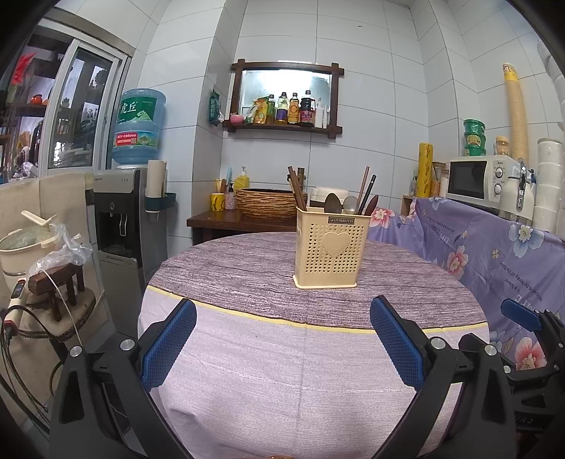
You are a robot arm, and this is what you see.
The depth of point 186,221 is 999mm.
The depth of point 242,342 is 261mm.
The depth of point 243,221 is 1025mm.
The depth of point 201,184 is 1132mm.
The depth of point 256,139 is 1320mm.
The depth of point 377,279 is 472mm.
